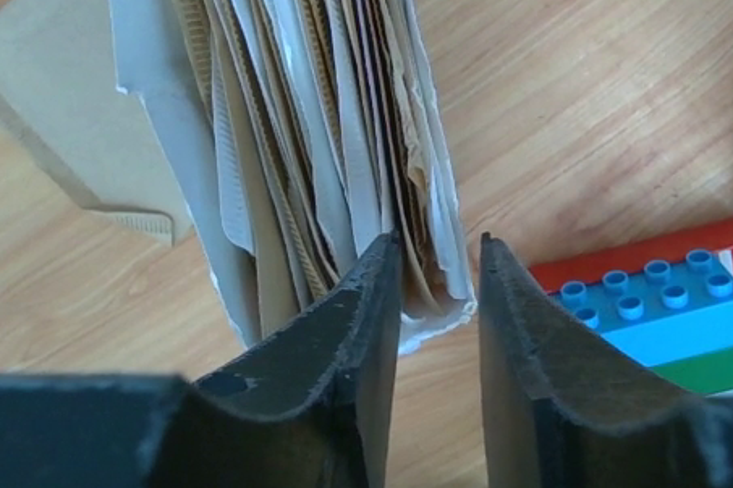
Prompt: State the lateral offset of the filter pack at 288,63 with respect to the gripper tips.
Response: left: 3.6 cm

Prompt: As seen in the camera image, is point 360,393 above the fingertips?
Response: no

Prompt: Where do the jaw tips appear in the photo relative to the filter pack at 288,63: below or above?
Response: below

